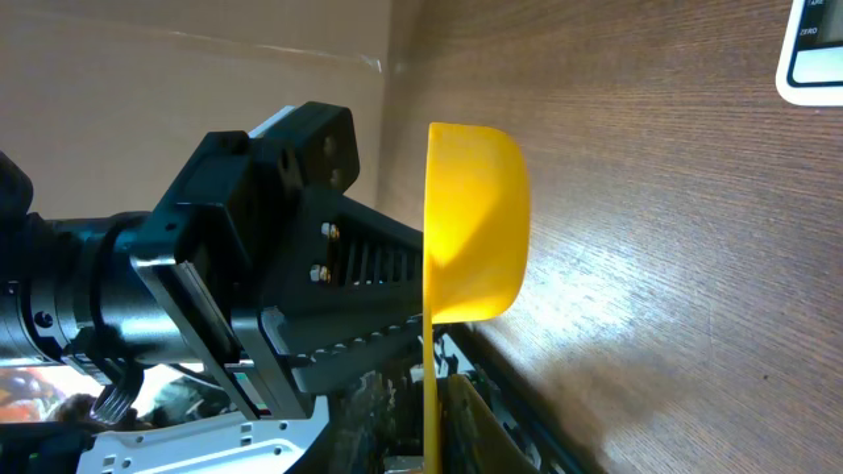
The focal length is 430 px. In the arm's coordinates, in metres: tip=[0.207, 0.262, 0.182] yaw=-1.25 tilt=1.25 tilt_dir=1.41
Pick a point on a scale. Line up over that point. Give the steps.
Scale: pixel (809, 77)
Where the gripper would land: right of the picture
Error right in the picture ≈ -0.017 m
Error up in the picture ≈ 0.102 m
Picture right, in the arm's axes = (cos(yaw), sin(yaw)) = (cos(-1.25), sin(-1.25)) = (0.315, -0.949)
Picture up, in the arm's axes = (-sin(yaw), cos(yaw)) = (0.949, 0.315)
Move = error right * picture right + error up * picture up = -0.017 * (0.315, -0.949) + 0.102 * (0.949, 0.315) = (0.091, 0.048) m
Target = tip + move = (0.207, 0.262) + (0.091, 0.048) = (0.298, 0.310) m
Length of the move = sqrt(0.091^2 + 0.048^2) = 0.103 m
Lined up already (within 0.02 m)? 0.103 >= 0.02, so no
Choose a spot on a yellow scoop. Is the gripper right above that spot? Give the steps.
Yellow scoop: pixel (478, 183)
Where the gripper would land: right of the picture
Error right in the picture ≈ -0.005 m
Error up in the picture ≈ 0.048 m
Picture right, in the arm's axes = (cos(yaw), sin(yaw)) = (cos(-1.25), sin(-1.25)) = (0.315, -0.949)
Picture up, in the arm's axes = (-sin(yaw), cos(yaw)) = (0.949, 0.315)
Move = error right * picture right + error up * picture up = -0.005 * (0.315, -0.949) + 0.048 * (0.949, 0.315) = (0.044, 0.020) m
Target = tip + move = (0.207, 0.262) + (0.044, 0.020) = (0.251, 0.282) m
Length of the move = sqrt(0.044^2 + 0.020^2) = 0.048 m
Lined up (within 0.02 m)? 0.048 >= 0.02, so no
